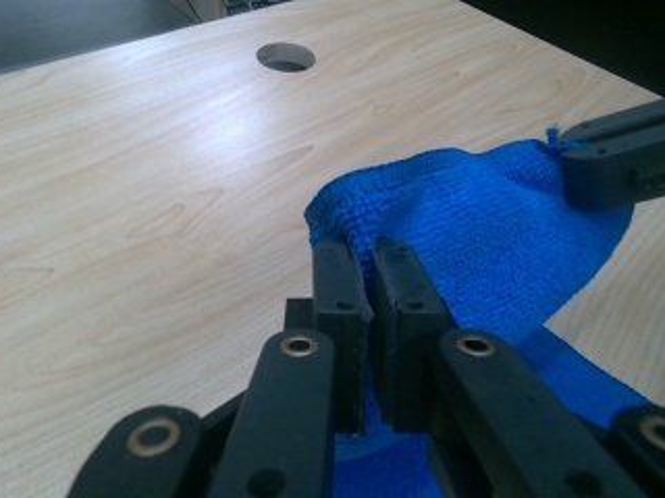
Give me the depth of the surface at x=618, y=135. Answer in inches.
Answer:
Maybe 6.1 in.
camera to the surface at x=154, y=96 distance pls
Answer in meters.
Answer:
That's 0.316 m.
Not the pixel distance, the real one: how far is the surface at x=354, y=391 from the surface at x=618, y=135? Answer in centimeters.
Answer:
Around 13.3 cm, point to point.
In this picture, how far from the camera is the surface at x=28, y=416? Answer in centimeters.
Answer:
Approximately 17.1 cm.
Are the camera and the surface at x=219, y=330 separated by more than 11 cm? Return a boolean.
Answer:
true
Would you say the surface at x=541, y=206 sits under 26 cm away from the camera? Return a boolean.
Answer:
true
